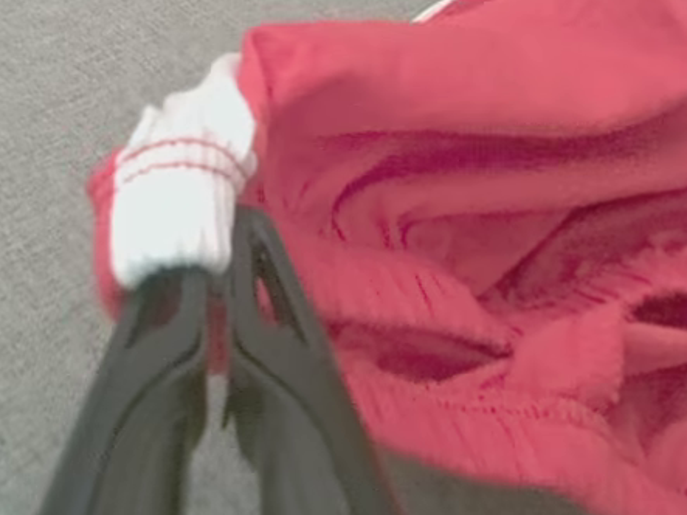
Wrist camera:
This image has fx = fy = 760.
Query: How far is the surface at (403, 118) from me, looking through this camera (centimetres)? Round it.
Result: The camera is 13 cm from the surface at (403, 118).
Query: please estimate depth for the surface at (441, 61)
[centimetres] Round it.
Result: The depth is 14 cm.
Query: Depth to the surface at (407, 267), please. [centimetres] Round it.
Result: About 14 cm.
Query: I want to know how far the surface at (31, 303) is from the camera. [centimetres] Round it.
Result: It's about 16 cm away.
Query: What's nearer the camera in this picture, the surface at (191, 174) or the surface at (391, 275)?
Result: The closer one is the surface at (191, 174).
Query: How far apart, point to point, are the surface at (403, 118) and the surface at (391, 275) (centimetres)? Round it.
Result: Somewhere around 3 cm.
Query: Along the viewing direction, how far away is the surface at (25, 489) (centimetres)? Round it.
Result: Estimated at 13 cm.
